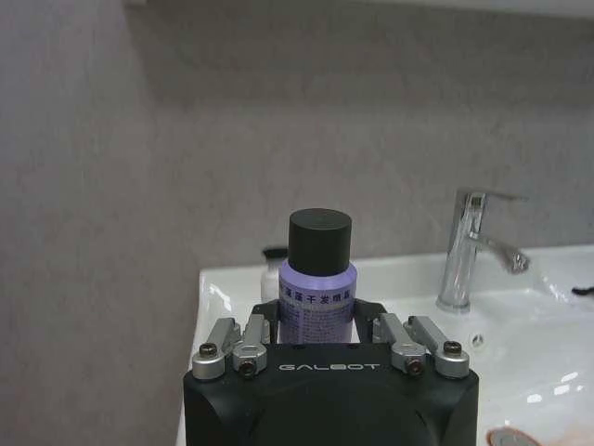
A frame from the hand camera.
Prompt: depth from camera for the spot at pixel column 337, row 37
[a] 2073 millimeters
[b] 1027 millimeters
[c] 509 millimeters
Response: [c]

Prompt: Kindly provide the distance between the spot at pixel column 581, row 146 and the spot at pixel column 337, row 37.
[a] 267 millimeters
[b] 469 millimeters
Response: [b]

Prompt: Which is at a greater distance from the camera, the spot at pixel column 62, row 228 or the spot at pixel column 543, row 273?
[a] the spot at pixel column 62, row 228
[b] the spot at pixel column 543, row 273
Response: [b]

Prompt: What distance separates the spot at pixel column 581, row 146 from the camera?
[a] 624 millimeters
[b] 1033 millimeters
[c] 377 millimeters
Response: [a]

